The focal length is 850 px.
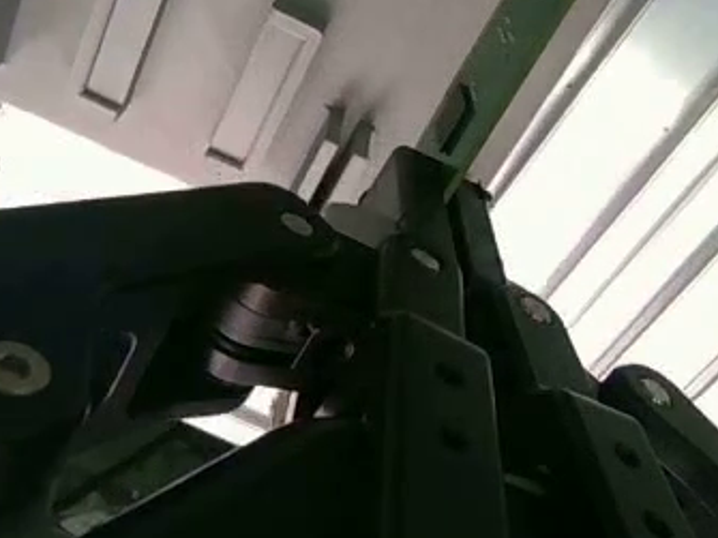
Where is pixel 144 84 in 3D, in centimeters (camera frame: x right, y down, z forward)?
(-6.9, -6.0, 27.3)

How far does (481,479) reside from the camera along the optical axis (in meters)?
0.081

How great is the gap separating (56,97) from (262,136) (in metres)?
0.070

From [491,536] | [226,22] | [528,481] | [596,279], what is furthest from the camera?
[596,279]

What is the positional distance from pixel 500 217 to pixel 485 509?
0.231 metres

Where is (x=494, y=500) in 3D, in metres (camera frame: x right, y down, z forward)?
(0.013, 0.022, 0.080)

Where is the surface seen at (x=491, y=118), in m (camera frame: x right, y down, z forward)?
(0.025, -0.028, 0.158)

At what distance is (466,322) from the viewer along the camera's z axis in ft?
0.414

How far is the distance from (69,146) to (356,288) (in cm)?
20.9

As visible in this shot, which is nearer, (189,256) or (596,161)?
(189,256)

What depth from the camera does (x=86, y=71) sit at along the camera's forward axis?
0.263m

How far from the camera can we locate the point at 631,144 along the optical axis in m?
0.284

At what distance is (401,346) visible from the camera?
0.310ft

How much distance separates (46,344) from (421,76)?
0.206 metres

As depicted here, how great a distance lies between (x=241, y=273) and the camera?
0.106 meters

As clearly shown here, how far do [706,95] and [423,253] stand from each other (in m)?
0.189

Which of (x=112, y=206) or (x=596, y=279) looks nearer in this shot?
(x=112, y=206)

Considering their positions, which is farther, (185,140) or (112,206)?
(185,140)

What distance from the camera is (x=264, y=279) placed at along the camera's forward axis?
4.25 inches

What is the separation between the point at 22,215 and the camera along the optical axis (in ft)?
0.303

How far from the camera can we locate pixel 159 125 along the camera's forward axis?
0.921 feet

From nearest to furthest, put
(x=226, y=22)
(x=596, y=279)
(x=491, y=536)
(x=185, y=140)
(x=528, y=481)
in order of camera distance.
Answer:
(x=491, y=536) < (x=528, y=481) < (x=226, y=22) < (x=185, y=140) < (x=596, y=279)

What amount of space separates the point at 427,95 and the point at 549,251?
0.079 metres
